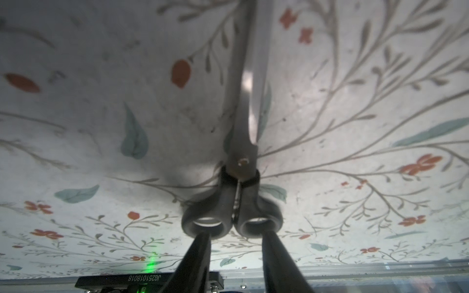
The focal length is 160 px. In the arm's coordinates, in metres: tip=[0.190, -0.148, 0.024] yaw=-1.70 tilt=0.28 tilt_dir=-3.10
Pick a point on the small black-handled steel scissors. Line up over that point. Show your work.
Small black-handled steel scissors: pixel (241, 199)
Going straight down, the gripper lands at: (234, 228)
Offset right in the picture ≈ 0.005 m
Offset up in the picture ≈ 0.025 m
Picture right, in the arm's axes = (cos(yaw), sin(yaw)) = (cos(-1.70), sin(-1.70)) = (-0.129, -0.992)
Picture up, in the arm's axes = (-sin(yaw), cos(yaw)) = (0.992, -0.129)
Move = offset right × picture right + offset up × picture up = 0.005 × (-0.129, -0.992) + 0.025 × (0.992, -0.129) = (0.024, -0.008) m
Goal = tip + move = (0.190, -0.148) + (0.024, -0.008) = (0.214, -0.156) m
Length of the move = √(0.024² + (-0.008)²) = 0.025 m
Lined up before the move (within 0.02 m)? 0.025 ≥ 0.02, so no
